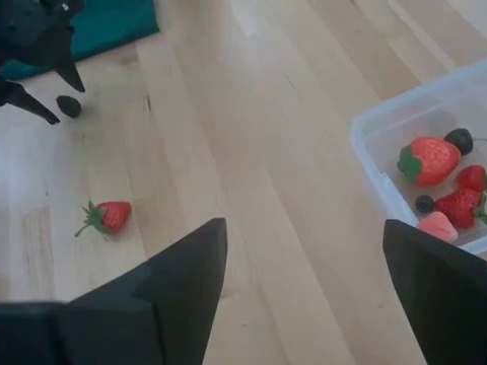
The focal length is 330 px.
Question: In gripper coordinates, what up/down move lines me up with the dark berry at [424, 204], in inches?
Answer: The up/down move of the end effector in its own frame that lines it up with the dark berry at [424, 204] is 2.6 in down.

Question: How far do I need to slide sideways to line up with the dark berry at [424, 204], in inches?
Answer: Roughly 4.7 in to the right.

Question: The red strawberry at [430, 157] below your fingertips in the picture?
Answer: No.

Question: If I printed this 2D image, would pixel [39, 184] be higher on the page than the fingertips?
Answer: Yes.

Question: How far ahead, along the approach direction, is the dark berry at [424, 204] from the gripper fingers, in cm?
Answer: About 17.2 cm.

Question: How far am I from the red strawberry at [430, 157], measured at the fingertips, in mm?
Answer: Something like 206 mm.

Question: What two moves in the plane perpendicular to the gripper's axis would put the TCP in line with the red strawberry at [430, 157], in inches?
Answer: Move 4.5 in to the right and 0.8 in down.

